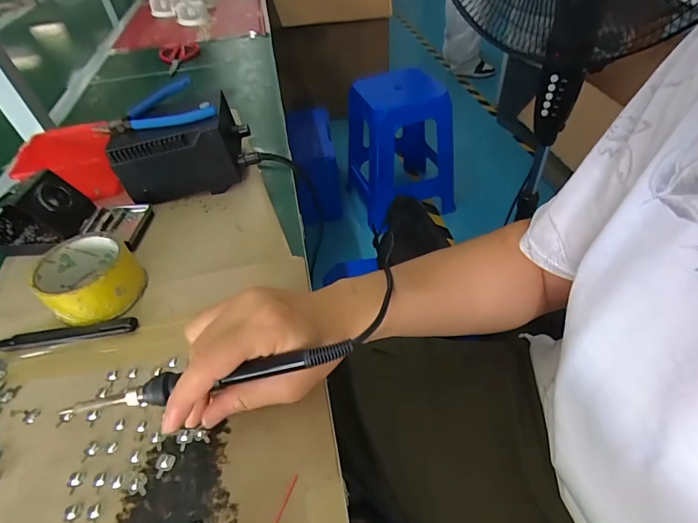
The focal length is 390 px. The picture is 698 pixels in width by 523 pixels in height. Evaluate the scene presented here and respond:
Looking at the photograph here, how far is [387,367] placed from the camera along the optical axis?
43.0cm

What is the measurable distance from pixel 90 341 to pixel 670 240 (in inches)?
17.83

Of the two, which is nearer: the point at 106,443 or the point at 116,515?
the point at 116,515

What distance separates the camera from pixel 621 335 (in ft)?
0.87

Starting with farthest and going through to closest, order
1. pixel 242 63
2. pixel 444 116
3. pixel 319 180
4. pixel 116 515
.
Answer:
pixel 319 180, pixel 444 116, pixel 242 63, pixel 116 515

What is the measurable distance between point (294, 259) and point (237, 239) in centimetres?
8.3

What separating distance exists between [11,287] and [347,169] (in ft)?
4.45

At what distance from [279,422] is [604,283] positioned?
0.844 ft

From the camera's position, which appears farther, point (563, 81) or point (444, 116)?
point (444, 116)

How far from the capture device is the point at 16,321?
0.38m

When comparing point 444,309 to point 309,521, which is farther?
point 444,309

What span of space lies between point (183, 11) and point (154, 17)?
165mm

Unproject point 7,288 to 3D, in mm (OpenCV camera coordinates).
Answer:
(-371, 29, 422)

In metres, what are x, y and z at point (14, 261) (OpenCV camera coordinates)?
(-0.388, 0.000, 0.451)

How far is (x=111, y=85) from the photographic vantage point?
0.87 metres

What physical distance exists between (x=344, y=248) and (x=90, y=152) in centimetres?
121.7

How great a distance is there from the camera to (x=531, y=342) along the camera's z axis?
0.47 m

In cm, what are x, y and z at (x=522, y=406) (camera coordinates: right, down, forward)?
(17.8, 14.8, 39.7)

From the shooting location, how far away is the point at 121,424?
0.30 metres

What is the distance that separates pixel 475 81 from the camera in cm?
241.8

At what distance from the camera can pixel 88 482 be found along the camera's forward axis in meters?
0.28

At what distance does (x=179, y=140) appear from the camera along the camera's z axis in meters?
0.45

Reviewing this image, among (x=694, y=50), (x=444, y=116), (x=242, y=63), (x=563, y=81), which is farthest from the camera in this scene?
(x=444, y=116)
